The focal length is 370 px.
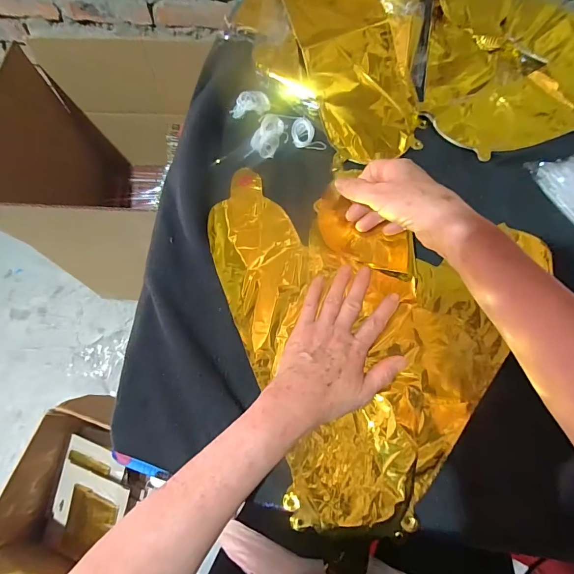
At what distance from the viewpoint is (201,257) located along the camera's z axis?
43.6 cm

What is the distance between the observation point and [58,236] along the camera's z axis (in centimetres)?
117.3

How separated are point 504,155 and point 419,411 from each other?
35.1 centimetres

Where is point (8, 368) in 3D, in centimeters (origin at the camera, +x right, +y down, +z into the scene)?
(-81.5, 23.8, 107.2)

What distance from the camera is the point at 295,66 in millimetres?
518

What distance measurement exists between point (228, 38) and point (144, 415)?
1.745ft

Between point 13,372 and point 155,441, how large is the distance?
38.35 inches

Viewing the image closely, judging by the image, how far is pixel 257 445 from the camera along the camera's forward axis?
321mm

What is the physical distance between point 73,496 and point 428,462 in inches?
30.82

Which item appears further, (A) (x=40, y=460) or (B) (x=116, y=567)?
(A) (x=40, y=460)

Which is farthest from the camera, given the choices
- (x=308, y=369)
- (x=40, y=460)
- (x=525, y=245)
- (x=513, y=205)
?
(x=40, y=460)

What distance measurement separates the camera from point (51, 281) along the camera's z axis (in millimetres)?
1173

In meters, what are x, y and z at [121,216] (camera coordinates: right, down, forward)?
(-0.609, -0.257, 1.345)

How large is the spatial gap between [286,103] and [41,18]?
787 millimetres

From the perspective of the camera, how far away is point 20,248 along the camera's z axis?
1206mm

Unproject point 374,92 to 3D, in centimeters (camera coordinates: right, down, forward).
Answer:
(12.1, -26.9, 50.7)

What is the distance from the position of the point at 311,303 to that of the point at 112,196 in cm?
96.2

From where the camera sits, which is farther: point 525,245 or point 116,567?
point 525,245

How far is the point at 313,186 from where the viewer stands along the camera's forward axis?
0.48m

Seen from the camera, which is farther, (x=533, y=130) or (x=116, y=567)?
(x=533, y=130)

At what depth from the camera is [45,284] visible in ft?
3.83

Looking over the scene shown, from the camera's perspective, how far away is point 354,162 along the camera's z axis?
0.48 m

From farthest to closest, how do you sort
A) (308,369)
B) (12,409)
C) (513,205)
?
(12,409) > (513,205) > (308,369)
